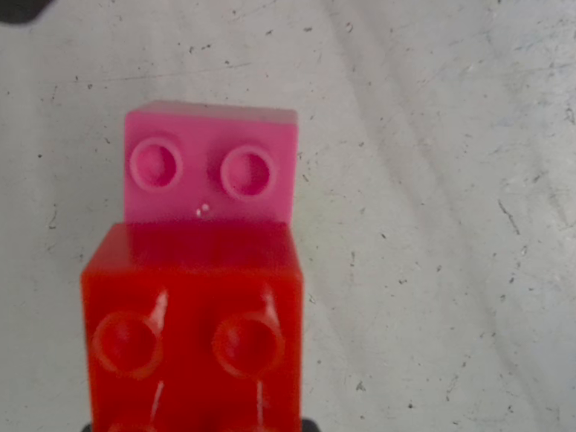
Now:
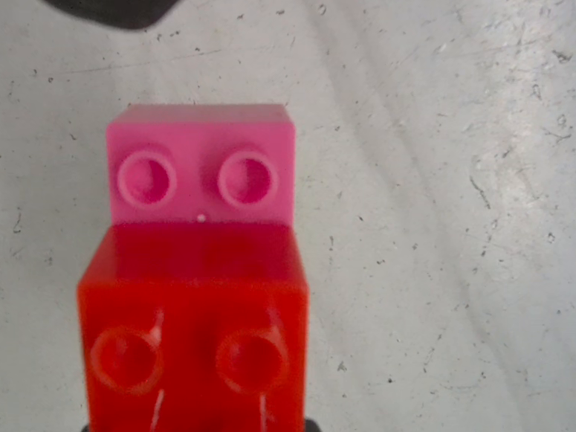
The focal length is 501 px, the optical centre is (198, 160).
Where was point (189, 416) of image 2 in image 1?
moved
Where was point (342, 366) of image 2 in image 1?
[361, 386]
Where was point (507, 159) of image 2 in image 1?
[538, 184]
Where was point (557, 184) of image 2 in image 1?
out of view
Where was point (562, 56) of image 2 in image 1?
out of view
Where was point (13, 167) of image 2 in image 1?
[51, 166]
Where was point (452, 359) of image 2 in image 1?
[477, 389]
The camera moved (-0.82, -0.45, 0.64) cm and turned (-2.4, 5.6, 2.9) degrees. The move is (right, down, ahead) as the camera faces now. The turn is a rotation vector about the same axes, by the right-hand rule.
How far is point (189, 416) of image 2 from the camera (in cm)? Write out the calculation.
Same point in image 1: it moved, so can't triangulate
Depth: about 6.6 cm
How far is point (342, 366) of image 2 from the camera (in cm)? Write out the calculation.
Same point in image 1: (361, 386)
Lens distortion: small, but non-square pixels can throw off triangulation
Depth: about 18.6 cm
